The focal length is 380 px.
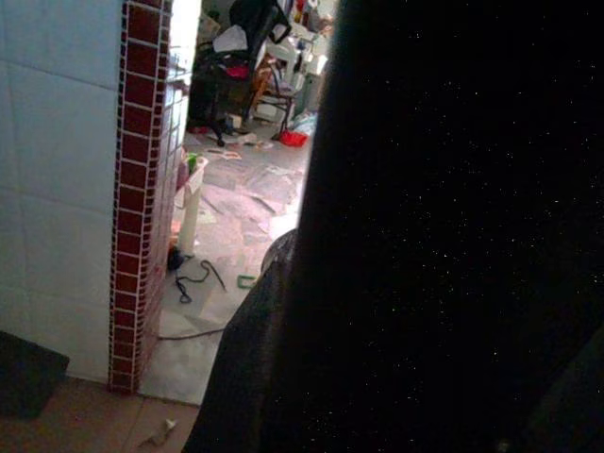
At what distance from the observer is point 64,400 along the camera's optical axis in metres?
0.893

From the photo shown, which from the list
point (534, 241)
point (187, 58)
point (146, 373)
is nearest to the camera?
point (534, 241)

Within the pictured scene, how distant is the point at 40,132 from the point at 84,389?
62.4cm

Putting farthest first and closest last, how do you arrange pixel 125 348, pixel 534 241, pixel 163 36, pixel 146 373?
pixel 146 373, pixel 125 348, pixel 163 36, pixel 534 241

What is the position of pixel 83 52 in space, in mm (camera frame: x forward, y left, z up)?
(593, 339, 260)

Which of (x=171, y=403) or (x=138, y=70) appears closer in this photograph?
(x=138, y=70)

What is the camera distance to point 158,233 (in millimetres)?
798

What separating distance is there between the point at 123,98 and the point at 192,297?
0.819 metres

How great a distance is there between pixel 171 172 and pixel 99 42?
269mm

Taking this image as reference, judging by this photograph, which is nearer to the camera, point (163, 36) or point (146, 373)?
point (163, 36)

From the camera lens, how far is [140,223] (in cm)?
72.0

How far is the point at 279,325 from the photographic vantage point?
0.063 meters

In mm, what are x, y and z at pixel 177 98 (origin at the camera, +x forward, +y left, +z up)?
(710, 232, 226)

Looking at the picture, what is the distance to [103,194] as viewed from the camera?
0.706 m

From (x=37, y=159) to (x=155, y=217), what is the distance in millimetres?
220

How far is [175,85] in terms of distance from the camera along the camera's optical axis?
671 mm

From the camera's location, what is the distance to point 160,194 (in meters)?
0.745

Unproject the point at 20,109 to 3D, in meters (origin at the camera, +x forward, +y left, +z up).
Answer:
(0.641, 0.471, 0.184)

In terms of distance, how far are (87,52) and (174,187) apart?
1.057ft

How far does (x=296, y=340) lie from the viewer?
0.060 metres

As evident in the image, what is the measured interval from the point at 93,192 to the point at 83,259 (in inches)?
6.27

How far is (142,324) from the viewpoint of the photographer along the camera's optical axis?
33.66 inches

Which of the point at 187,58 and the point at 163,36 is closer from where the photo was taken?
the point at 163,36
